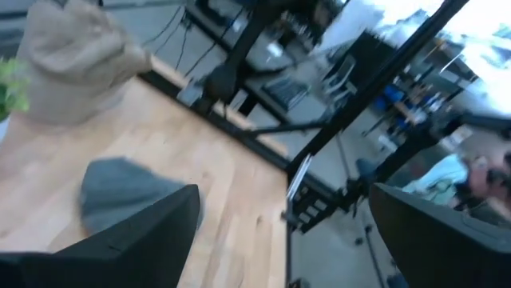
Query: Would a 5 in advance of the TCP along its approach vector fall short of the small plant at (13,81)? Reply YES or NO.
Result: YES
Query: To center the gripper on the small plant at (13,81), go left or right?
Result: left
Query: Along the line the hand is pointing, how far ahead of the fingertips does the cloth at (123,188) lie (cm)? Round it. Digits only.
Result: 28
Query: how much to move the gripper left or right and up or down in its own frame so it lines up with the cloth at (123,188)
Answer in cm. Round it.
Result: 23 to the left / 16 down
